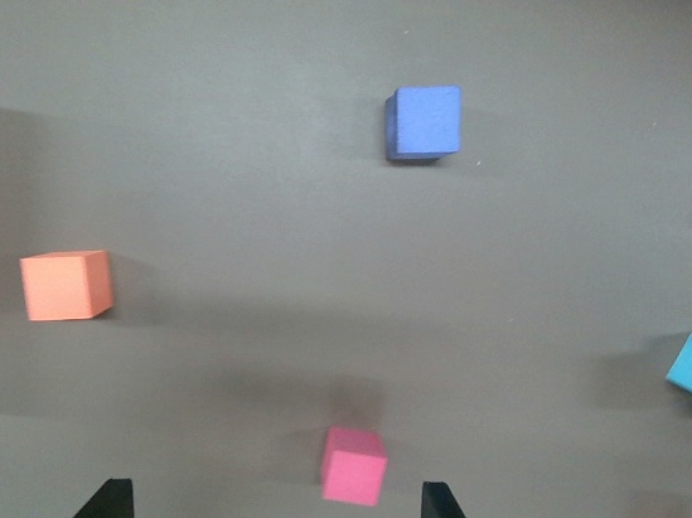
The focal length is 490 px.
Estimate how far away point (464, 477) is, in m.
0.598
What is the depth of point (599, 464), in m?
0.601
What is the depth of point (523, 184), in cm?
52.5
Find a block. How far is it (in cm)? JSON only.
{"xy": [67, 284], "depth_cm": 46.8}
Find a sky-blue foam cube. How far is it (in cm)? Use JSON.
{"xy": [422, 114], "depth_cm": 45.1}
